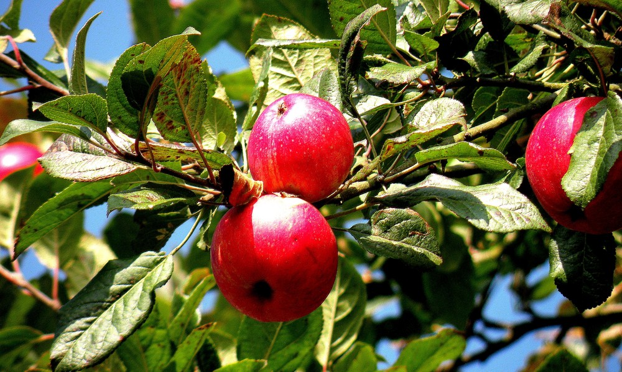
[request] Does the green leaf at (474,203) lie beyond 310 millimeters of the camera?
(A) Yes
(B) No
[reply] A
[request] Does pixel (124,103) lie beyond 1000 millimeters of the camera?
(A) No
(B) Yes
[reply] A
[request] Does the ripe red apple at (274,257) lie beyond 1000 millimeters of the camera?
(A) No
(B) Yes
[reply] A
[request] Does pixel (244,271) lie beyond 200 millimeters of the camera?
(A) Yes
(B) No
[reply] A
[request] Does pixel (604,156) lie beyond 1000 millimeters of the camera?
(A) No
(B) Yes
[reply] A
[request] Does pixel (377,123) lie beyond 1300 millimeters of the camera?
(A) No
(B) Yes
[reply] A
